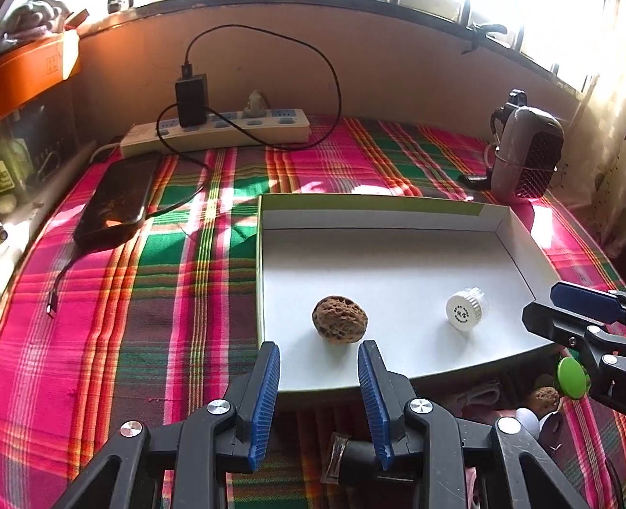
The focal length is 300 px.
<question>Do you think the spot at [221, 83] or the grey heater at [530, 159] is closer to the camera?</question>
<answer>grey heater at [530, 159]</answer>
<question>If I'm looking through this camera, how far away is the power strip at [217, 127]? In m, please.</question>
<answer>0.342</answer>
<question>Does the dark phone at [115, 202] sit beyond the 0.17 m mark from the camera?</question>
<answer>yes</answer>
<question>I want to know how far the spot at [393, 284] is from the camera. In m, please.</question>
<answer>0.211</answer>
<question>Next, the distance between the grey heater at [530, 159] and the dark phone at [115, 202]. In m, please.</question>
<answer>0.456</answer>
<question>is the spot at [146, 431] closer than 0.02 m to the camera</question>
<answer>no</answer>
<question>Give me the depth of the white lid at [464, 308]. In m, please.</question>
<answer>0.177</answer>
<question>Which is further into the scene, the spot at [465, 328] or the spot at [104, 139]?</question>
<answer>spot at [104, 139]</answer>
